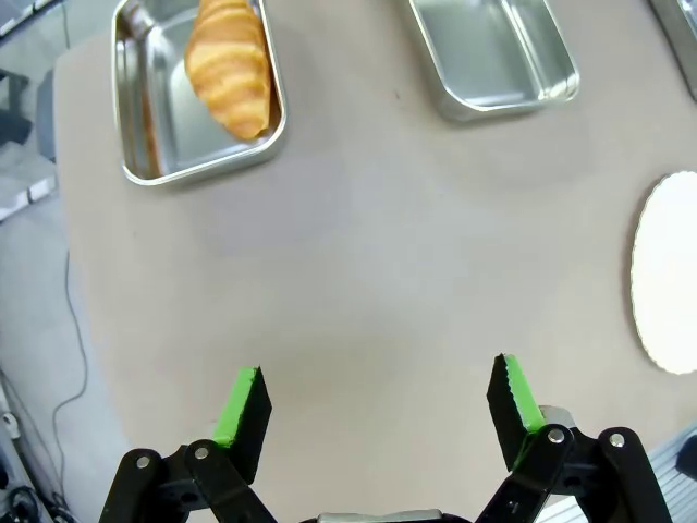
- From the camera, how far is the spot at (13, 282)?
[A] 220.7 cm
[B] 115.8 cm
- [B]
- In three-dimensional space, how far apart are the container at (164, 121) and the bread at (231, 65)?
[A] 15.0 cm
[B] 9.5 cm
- [B]
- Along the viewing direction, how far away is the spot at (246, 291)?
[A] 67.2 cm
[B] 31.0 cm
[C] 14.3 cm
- [B]
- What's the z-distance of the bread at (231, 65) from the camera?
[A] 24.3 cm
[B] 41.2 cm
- [A]
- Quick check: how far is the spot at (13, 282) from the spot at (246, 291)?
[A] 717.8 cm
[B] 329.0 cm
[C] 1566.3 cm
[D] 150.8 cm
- [D]
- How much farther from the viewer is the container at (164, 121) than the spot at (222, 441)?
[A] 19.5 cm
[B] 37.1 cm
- [A]
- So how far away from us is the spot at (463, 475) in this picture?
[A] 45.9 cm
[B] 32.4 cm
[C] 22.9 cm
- [B]
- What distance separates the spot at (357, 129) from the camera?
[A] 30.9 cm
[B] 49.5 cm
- [A]
